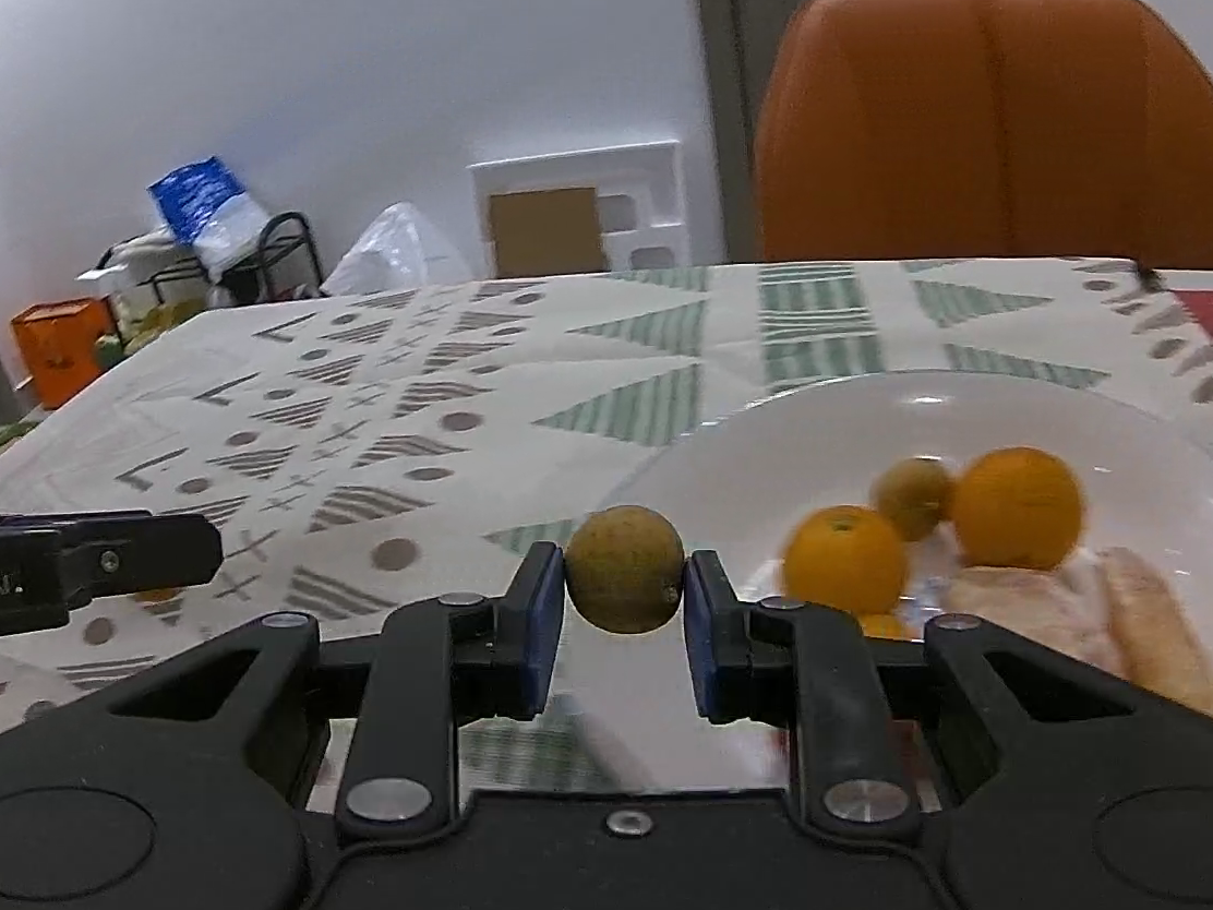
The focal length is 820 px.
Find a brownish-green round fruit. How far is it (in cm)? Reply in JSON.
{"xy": [624, 570], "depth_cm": 12.6}
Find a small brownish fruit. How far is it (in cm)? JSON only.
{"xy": [913, 499], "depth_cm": 24.4}
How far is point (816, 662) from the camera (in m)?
0.08
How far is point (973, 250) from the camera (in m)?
0.68
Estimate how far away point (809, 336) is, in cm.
39.1
